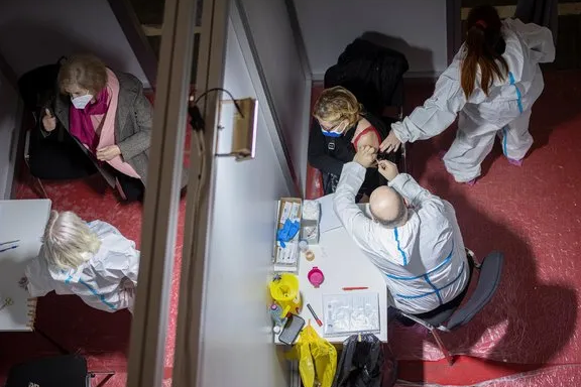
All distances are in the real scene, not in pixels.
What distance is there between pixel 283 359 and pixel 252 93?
1.30 meters

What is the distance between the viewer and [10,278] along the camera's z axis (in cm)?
336

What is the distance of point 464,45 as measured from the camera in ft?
9.94

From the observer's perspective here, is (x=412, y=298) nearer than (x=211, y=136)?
No

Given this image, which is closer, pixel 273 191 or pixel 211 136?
pixel 211 136

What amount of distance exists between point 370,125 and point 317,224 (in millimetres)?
554

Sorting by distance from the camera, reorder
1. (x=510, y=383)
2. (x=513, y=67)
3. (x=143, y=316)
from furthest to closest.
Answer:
(x=510, y=383), (x=513, y=67), (x=143, y=316)

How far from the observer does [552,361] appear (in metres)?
3.62

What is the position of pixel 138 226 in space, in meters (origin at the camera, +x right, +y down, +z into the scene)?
(-0.90, 0.19, 4.19)

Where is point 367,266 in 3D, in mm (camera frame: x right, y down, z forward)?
(341, 323, 3121)

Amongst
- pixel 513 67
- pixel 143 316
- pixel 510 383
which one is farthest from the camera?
pixel 510 383

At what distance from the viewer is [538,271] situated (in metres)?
3.78

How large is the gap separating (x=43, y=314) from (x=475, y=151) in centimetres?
259

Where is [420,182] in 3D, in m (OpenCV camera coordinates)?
(0.74, -0.06, 4.05)

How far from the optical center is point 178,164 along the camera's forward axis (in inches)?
85.3

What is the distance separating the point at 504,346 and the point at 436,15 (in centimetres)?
176

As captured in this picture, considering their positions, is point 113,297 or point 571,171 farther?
point 571,171

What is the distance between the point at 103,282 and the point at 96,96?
2.92 feet

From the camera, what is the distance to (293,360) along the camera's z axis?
3.51 meters

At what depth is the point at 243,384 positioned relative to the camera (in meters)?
2.68

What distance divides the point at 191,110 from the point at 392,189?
82cm

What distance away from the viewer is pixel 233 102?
226 cm

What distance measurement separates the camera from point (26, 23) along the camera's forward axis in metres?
3.83
